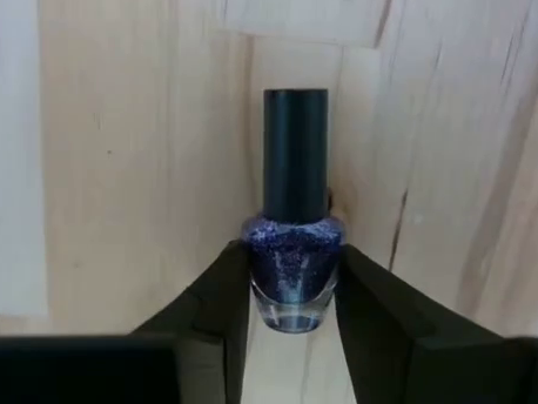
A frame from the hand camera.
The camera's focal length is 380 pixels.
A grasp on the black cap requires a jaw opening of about 1.4 cm.
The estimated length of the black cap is 3.1 cm.
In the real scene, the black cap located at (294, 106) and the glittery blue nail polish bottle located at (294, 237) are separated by 3.1 cm, point to point.
